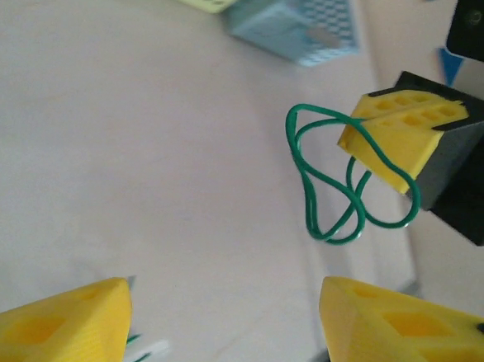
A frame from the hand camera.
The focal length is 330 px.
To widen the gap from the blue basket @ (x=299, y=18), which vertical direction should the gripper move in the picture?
down
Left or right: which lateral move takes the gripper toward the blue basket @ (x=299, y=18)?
right
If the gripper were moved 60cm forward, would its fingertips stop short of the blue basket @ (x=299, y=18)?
nope
